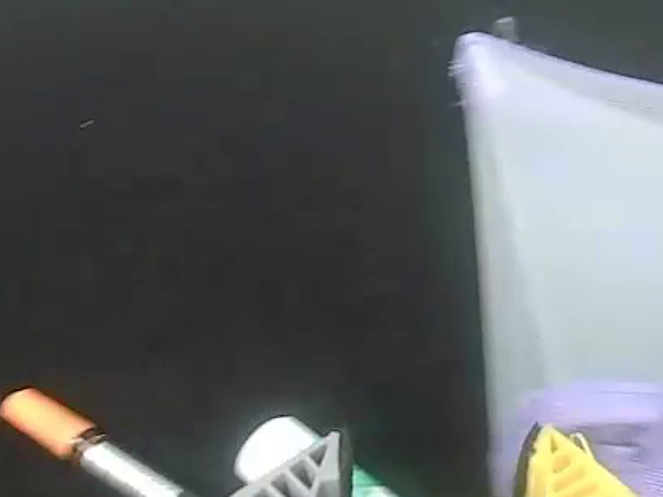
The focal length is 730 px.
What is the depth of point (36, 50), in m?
0.350
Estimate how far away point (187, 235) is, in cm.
27.9
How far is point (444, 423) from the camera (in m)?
0.233
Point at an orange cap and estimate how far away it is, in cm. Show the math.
Pixel: (31, 412)
Endpoints: (32, 437), (56, 403)
Size in the image = √((56 − 32)² + (437 − 403)²) = 42 px
True size ≈ 1.2 cm
Depth = focal length × true size ÷ size in the image = 730 × 1.2 ÷ 42 = 20.9 cm
